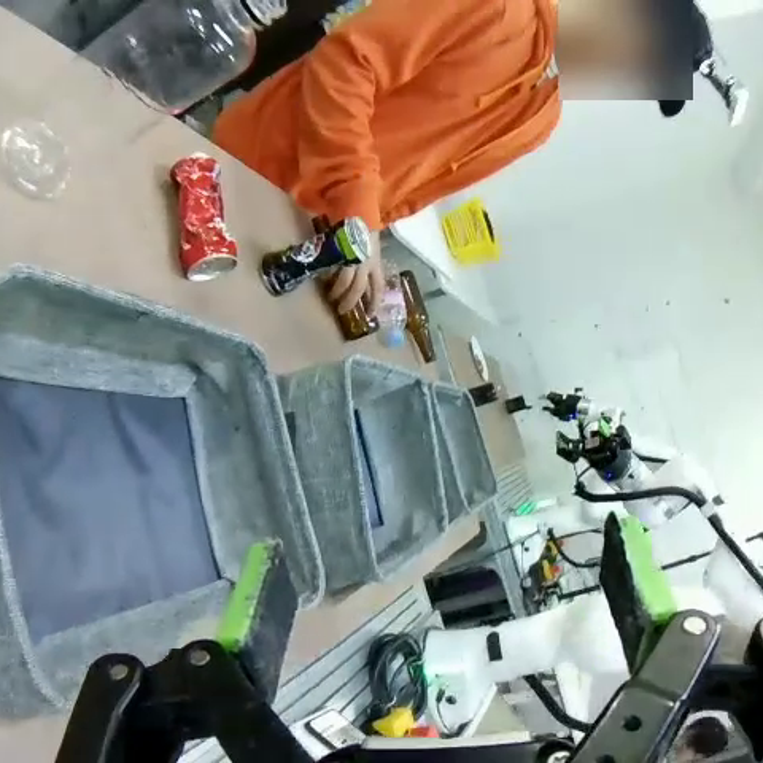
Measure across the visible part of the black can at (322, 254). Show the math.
True size ≈ 13.4 cm
Edges: (265, 280), (368, 234)
Apparent size = √((368 - 265)² + (280 - 234)²) = 113 px
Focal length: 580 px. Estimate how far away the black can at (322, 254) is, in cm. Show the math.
Depth = focal length · true size / apparent size = 580 · 13.4 / 113 = 68.8 cm
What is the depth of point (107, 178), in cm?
43.4
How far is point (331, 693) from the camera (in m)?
0.743
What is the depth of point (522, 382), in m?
3.562
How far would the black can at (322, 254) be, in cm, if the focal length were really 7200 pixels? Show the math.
Depth = focal length · true size / apparent size = 7200 · 13.4 / 113 = 853.8 cm
